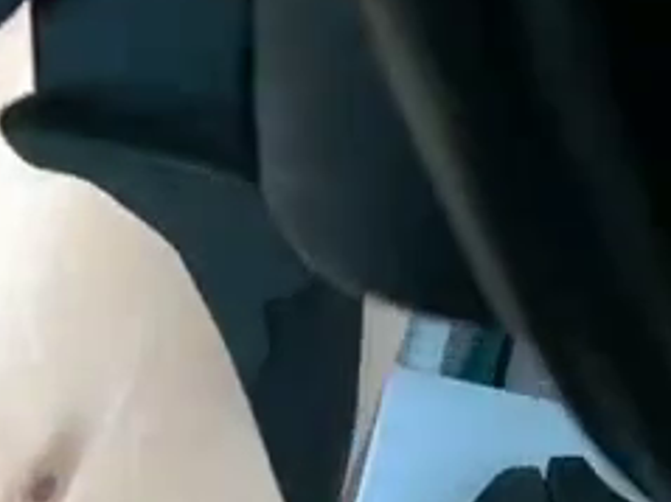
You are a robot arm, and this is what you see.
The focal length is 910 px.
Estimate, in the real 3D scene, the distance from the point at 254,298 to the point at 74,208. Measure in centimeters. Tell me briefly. Estimated: 7.6 centimeters.
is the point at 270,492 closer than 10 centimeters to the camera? No.
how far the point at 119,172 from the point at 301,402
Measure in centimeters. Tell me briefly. About 3.5 centimeters apart.
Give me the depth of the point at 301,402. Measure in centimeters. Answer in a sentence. I'd say 11.3 centimeters.
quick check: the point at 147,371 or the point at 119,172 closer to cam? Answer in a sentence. The point at 119,172 is nearer the lens.
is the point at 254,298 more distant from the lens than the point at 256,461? No.
